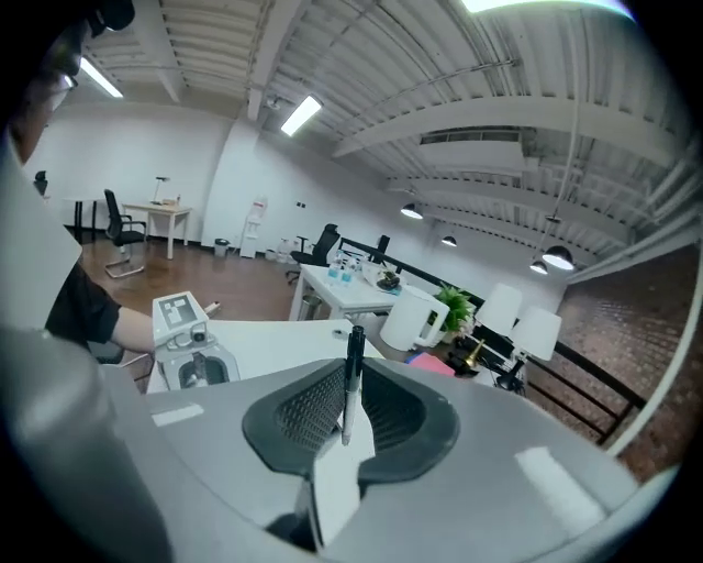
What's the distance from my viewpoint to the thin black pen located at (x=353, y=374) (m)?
approximately 0.10 m

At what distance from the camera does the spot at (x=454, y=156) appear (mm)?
approximately 1867 mm

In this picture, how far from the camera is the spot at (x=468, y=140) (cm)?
approximately 144 cm

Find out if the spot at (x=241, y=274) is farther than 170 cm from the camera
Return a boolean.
true

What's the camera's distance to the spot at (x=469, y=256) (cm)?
approximately 465 cm

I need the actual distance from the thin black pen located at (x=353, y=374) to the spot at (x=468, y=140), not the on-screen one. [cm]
approximately 263 cm

